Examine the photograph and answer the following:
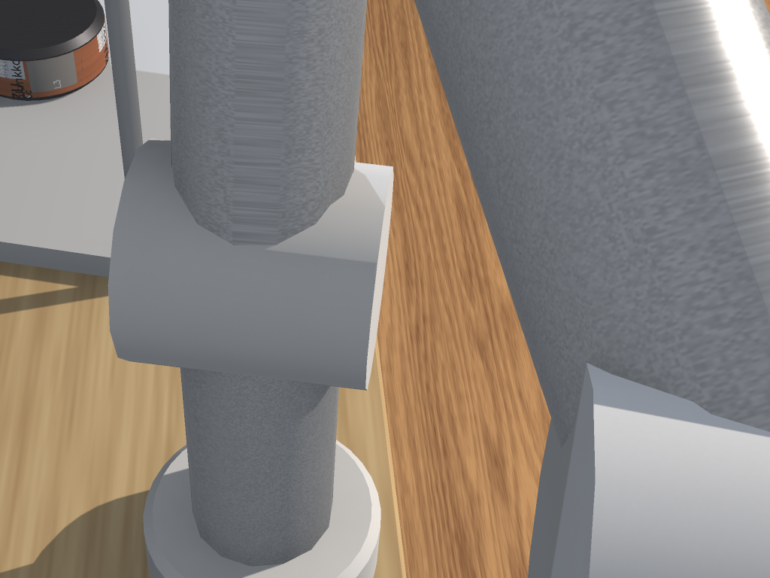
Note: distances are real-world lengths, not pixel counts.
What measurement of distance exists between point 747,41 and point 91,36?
0.571m

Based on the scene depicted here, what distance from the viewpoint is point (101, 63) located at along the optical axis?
0.720m

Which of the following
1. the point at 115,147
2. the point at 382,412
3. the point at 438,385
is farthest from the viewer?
the point at 438,385

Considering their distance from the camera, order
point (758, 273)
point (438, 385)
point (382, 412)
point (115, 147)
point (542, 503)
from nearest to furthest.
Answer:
point (758, 273) < point (542, 503) < point (382, 412) < point (115, 147) < point (438, 385)

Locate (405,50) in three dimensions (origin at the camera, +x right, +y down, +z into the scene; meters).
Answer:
(0.034, -0.392, 1.995)

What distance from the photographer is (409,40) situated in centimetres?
201.8

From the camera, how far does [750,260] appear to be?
175 mm

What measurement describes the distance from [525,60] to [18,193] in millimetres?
507

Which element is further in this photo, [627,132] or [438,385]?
[438,385]

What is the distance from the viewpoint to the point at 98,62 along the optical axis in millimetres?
714

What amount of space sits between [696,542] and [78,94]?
613mm

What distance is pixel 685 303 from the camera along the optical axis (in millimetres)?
176

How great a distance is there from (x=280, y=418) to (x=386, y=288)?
1.188 m

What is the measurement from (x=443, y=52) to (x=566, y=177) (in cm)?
3.7

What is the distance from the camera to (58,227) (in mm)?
630

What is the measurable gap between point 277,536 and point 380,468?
0.101m

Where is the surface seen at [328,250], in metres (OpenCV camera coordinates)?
(-0.017, -0.011, 0.359)

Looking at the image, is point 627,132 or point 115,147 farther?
point 115,147

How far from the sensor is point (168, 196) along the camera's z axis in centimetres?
36.4

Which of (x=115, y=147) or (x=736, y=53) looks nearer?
(x=736, y=53)

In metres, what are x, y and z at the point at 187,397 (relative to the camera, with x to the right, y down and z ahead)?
(-0.069, 0.038, 0.423)

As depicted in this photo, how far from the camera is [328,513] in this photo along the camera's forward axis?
477mm

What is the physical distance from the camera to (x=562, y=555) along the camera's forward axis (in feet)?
0.611
